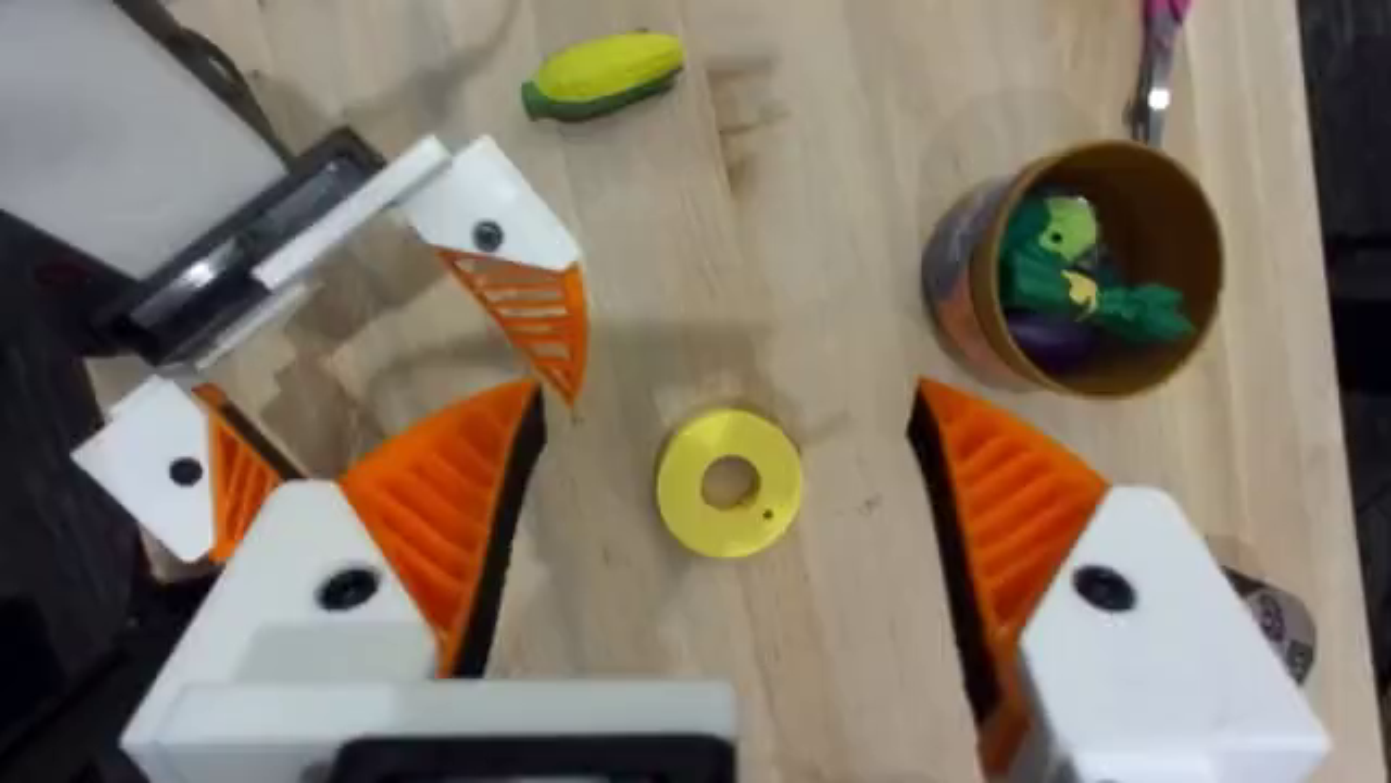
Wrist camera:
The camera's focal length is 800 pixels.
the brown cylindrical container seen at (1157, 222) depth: 45.9 centimeters
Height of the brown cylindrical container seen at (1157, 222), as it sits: 9.3 centimeters
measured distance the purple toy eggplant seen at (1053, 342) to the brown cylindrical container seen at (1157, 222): 8.8 centimeters
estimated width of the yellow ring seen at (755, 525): 8.7 centimeters
